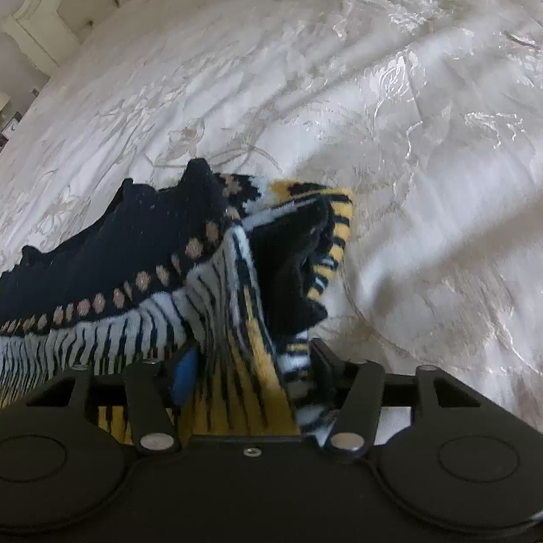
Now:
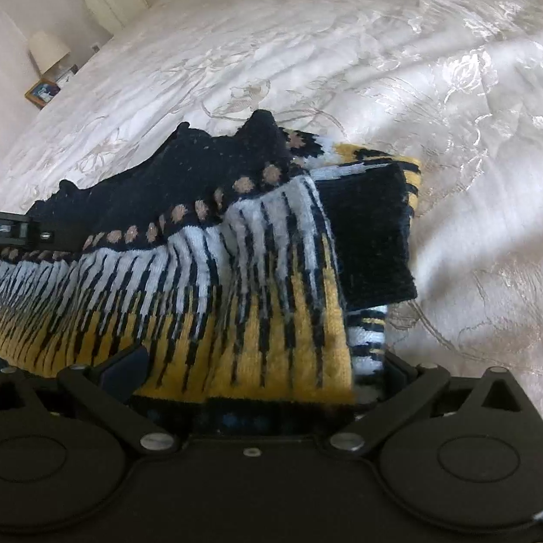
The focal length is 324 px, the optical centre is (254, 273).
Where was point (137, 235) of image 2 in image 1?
[105, 303]
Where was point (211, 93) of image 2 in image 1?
[151, 140]
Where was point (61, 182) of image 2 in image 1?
[24, 248]
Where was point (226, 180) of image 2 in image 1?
[178, 244]
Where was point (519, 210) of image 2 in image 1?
[455, 222]
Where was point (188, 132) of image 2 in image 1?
[132, 191]
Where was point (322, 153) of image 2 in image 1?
[259, 195]
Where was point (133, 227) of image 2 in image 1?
[99, 295]
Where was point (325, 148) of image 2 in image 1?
[261, 189]
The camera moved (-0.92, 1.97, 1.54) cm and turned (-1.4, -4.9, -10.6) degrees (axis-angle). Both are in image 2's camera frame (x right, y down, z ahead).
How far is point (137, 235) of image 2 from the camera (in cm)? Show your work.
Same point in image 1: (105, 303)
Lens distortion: too large to triangulate
Depth ~ 18.1 cm
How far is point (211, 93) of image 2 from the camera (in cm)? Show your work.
Same point in image 1: (151, 140)
Lens distortion: too large to triangulate
Depth ~ 26.4 cm
